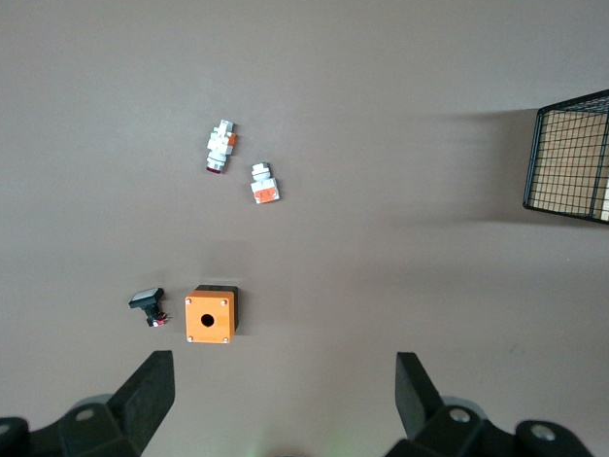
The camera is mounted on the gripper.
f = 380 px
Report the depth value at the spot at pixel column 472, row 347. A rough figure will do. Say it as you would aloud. twenty-six inches
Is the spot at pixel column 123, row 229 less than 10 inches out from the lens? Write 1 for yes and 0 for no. 0
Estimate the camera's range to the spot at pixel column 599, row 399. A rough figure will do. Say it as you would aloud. twenty-six inches
